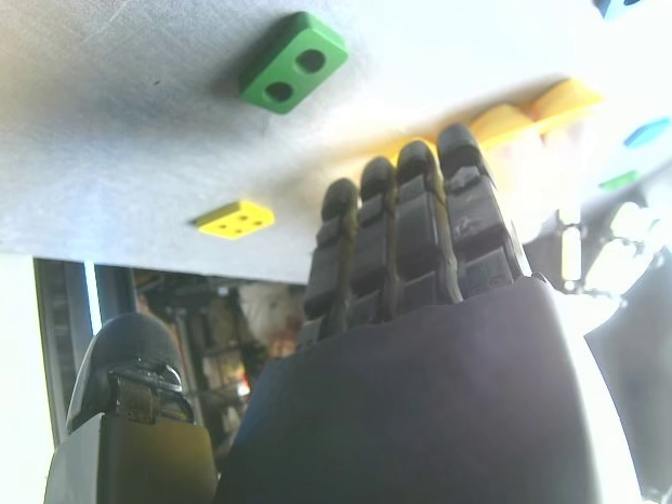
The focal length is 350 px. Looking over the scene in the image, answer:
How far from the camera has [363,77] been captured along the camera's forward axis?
17.1 centimetres

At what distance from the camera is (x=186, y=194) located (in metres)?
0.232

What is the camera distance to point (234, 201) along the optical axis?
257 millimetres

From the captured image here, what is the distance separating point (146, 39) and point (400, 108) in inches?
4.90

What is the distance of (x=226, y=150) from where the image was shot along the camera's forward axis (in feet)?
0.654

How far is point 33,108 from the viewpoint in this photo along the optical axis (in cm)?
14.2

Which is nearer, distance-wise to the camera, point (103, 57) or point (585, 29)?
point (103, 57)

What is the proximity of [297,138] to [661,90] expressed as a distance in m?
0.275

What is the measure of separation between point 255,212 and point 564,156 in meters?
0.208

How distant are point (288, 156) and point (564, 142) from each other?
163 millimetres

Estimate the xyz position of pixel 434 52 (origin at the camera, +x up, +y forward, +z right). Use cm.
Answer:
(9.2, 16.6, 4.5)

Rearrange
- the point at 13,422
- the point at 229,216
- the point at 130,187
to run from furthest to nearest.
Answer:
the point at 13,422, the point at 229,216, the point at 130,187

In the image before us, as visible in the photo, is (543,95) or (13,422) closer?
(543,95)

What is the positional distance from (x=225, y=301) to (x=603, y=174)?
4.642 feet

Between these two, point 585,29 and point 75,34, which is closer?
point 75,34

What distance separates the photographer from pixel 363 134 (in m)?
0.216

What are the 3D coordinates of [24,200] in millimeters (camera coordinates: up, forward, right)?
(27, 195, -164)

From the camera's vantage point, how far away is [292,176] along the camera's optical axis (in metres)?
0.244

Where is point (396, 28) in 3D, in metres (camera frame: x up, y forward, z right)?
(0.091, 0.148, 0.025)

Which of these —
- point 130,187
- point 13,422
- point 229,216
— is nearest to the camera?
point 130,187

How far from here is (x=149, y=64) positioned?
0.450ft

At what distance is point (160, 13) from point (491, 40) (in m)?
0.140

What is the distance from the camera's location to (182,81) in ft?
0.486
